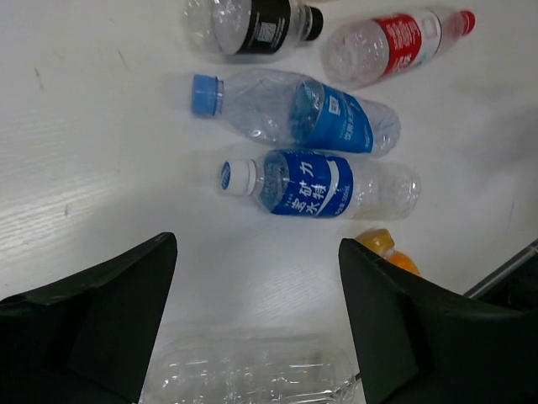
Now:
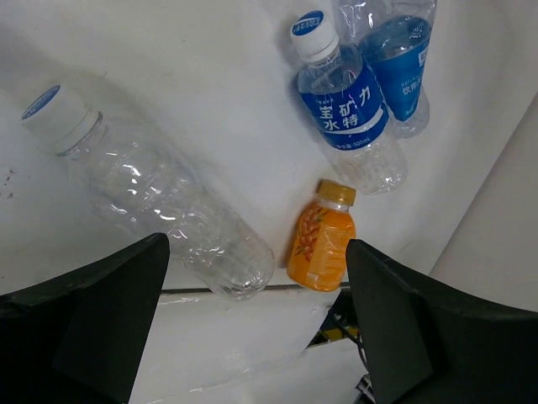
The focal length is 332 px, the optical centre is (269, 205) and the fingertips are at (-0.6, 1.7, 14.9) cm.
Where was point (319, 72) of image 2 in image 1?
[273, 185]
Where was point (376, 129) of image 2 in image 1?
[344, 177]
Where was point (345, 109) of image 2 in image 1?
[305, 190]
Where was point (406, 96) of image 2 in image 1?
[353, 137]
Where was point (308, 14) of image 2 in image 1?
[222, 169]
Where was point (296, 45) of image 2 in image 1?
[233, 193]
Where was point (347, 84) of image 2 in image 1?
[287, 176]
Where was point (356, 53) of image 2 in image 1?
[275, 154]
